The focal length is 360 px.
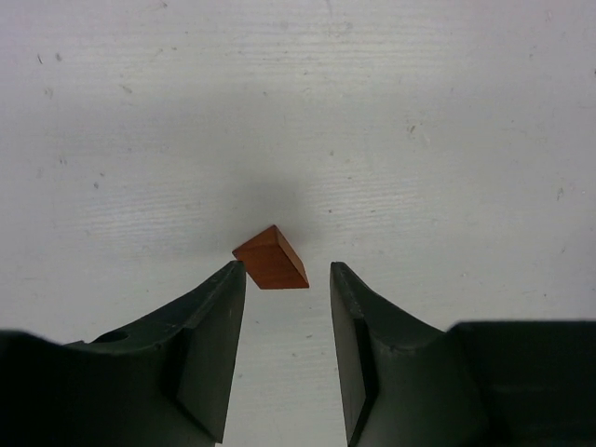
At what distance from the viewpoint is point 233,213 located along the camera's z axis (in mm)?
193

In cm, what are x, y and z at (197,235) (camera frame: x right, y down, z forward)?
(-5.7, 0.5, 19.5)

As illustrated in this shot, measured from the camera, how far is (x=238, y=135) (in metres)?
0.181

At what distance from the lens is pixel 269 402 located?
9.27 inches

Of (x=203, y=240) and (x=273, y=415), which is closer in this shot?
(x=203, y=240)

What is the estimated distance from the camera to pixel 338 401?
241 mm

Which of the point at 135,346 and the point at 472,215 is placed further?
the point at 472,215

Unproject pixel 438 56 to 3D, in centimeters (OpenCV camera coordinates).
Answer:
(6.7, -8.5, 18.1)

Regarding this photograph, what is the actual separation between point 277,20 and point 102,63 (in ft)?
0.272

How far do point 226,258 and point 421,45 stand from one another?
149 millimetres

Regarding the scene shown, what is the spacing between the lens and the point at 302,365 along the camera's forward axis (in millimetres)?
229

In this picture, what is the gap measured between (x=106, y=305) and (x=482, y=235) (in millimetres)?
220

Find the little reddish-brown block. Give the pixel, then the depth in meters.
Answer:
[271, 260], 0.183 meters

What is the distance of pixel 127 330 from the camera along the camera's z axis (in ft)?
0.258

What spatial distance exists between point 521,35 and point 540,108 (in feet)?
0.133

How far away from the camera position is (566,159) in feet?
0.679

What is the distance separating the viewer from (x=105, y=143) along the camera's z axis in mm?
175

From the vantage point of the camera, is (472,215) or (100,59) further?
(472,215)
